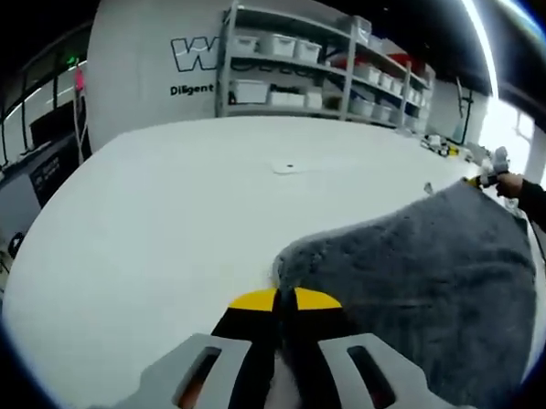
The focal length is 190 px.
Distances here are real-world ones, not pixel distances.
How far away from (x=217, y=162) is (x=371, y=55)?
127.04 inches

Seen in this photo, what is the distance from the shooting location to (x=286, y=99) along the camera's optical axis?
212.3 centimetres

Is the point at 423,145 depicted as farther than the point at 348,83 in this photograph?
No

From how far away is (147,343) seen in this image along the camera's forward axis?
0.07 m

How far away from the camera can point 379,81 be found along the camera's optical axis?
2.24 m

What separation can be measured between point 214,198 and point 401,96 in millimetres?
3818

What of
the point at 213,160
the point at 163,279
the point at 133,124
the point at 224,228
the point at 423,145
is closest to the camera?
the point at 163,279

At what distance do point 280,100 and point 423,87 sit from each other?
3546mm

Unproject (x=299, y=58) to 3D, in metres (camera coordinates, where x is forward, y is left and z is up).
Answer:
(1.626, -0.264, 1.553)

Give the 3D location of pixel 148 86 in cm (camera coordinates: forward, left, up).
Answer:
(160.1, 147.1, 137.2)

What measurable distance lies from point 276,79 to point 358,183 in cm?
257.0

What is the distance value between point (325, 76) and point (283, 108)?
1.16 meters

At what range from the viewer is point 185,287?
0.385 ft

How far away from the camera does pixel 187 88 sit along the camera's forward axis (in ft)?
6.10

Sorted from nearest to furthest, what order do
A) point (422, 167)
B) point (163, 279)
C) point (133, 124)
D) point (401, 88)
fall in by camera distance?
point (163, 279), point (422, 167), point (133, 124), point (401, 88)

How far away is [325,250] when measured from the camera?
14.1 centimetres

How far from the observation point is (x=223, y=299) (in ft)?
0.37

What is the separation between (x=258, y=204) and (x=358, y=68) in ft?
10.31

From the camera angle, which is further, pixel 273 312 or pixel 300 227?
pixel 300 227

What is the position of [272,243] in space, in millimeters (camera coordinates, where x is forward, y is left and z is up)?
(162, 1, -33)

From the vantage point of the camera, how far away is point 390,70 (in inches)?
99.78

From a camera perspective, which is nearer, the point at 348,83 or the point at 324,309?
the point at 324,309

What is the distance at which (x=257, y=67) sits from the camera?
6.686 ft
